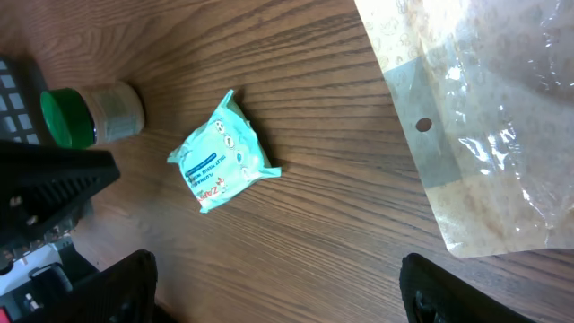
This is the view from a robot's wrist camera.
How far do I shift left or right to line up with the wipes packet? [metres] Answer: Left by 0.056m
How far do I shift left or right to line up with the green-lidded jar located at (92, 115)? [metres] Answer: Left by 0.203m
What advance is still needed to bring the fingertips level with the wipes packet? [metres] Answer: About 0.156m
i need the depth for the green-lidded jar located at (92, 115)
[metres] Answer: About 0.304m
